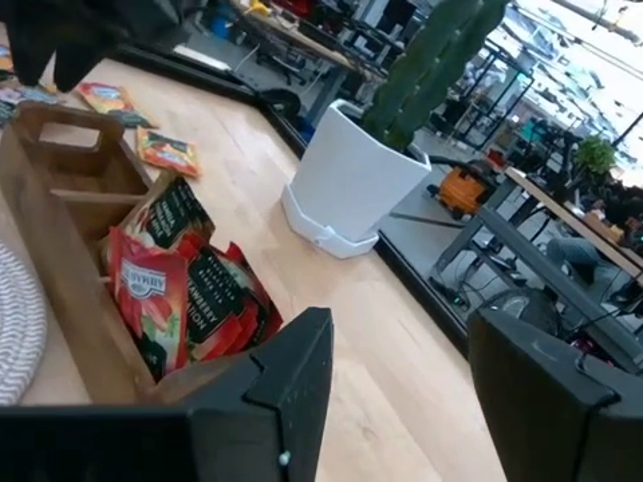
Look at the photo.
the red sachets at 148,295 camera distance: 21.8 cm
range the point at 468,42 to the point at 7,368: 44.7 cm
distance from the red sachets at 148,295 to the point at 44,295: 10.2 cm
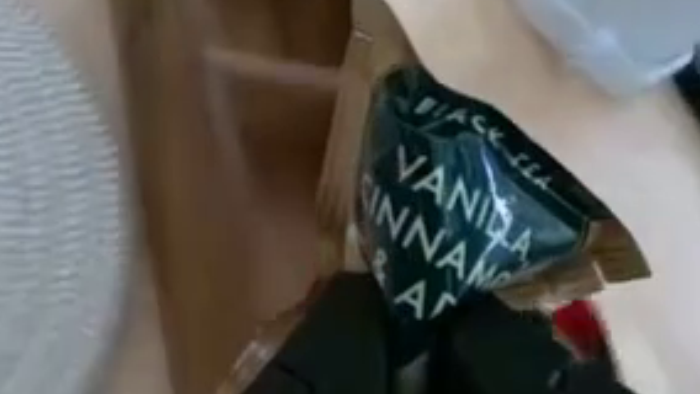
the crinkled sachet at 464,225 camera distance: 9.3 cm
range the brown wooden tray at 245,80 to the crinkled sachet at 464,225: 14.0 cm
distance from the point at 13,284 to the point at 666,13: 33.6 cm
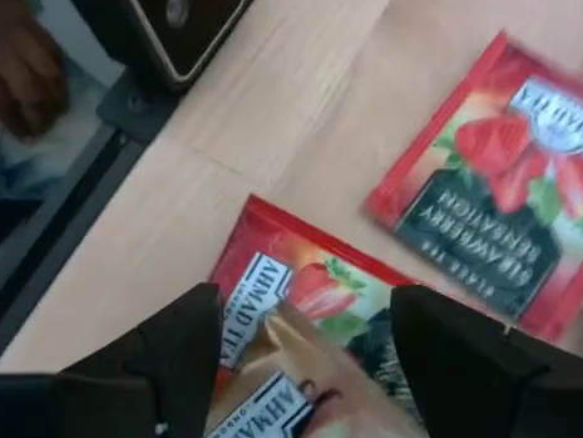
the point at 426,216 camera distance: 12.0 cm
range the red sachet at 292,298 to the strawberry sachet at 517,183: 7.4 cm
distance from the point at 426,216 to the point at 416,161: 1.7 cm
